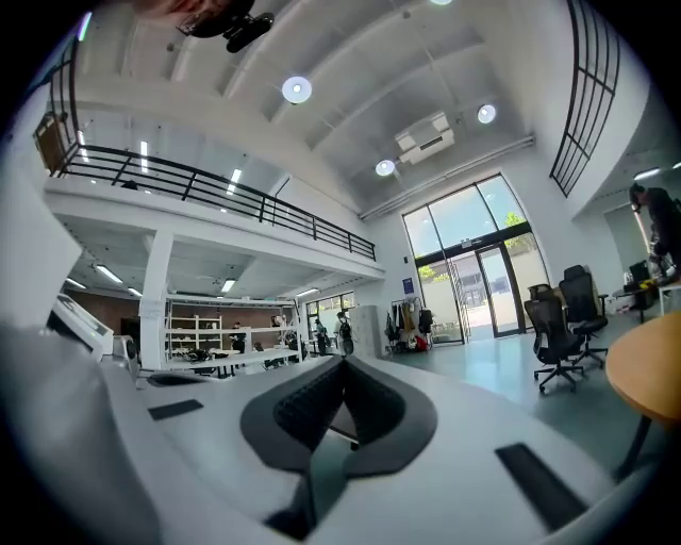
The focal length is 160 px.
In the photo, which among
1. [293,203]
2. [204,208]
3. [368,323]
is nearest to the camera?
[204,208]

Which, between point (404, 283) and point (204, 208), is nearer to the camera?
point (204, 208)

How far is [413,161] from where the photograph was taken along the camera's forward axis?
12.984 ft

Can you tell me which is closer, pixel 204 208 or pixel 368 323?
pixel 204 208

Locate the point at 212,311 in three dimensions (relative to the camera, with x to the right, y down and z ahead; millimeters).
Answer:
(-5351, 1508, 5408)

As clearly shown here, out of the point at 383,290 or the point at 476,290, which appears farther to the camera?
the point at 383,290

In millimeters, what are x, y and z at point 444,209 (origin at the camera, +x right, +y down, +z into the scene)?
(3328, -2151, 4528)

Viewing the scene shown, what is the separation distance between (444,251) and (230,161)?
737.0 cm

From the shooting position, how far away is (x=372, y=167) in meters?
4.92

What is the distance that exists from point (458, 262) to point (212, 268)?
6.64 meters

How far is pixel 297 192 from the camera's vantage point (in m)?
3.92

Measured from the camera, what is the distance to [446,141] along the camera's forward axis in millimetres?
3170

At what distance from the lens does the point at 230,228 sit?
2130mm

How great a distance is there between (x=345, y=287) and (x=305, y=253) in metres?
3.50

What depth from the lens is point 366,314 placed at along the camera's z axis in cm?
521.9

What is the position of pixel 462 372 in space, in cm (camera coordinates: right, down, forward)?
(204.0, 166.6, 210.3)

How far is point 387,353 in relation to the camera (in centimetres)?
486.5

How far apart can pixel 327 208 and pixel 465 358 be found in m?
5.27

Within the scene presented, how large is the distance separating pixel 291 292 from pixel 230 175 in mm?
4730

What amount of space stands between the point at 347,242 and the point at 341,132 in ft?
10.87

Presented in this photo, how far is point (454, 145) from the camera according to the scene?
146.97 inches

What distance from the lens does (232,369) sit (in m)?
3.85

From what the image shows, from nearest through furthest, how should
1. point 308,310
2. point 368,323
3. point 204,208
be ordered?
point 204,208
point 368,323
point 308,310
